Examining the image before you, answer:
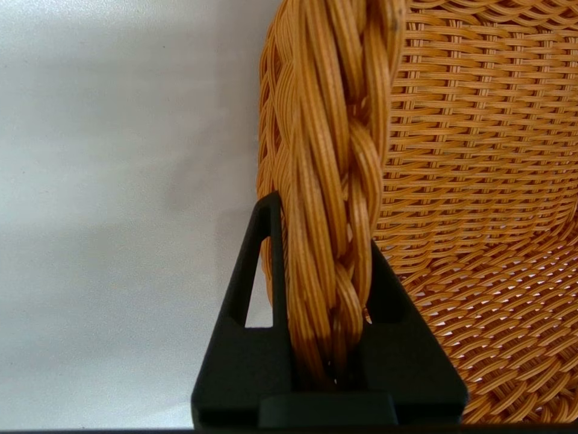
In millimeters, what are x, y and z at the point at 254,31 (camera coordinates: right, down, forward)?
(-12, -67, 141)

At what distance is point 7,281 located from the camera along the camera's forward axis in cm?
13.1

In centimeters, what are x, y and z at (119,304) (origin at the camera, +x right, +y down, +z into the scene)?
(-6.9, 3.5, 15.4)

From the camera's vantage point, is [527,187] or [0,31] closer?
[0,31]

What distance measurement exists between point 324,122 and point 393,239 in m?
0.13

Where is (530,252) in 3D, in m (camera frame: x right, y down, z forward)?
(0.138, 0.021, 0.226)

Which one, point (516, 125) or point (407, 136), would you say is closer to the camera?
point (407, 136)

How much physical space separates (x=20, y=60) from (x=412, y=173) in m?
0.15

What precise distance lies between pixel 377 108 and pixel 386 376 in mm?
48

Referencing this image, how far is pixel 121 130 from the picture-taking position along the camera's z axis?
0.13 meters

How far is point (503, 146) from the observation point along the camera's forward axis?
0.640ft

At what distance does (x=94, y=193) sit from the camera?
0.13 meters

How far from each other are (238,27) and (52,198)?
0.286 ft

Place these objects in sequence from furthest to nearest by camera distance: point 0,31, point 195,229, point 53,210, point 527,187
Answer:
point 527,187, point 195,229, point 53,210, point 0,31

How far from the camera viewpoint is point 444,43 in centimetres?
16.3

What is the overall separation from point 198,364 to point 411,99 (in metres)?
0.15

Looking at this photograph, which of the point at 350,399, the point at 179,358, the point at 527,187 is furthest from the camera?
the point at 527,187

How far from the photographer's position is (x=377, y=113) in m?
0.07

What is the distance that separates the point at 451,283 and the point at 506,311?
2.8 cm

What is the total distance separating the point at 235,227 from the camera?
6.57 inches

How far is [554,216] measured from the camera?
0.762 ft

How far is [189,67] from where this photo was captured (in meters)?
0.13
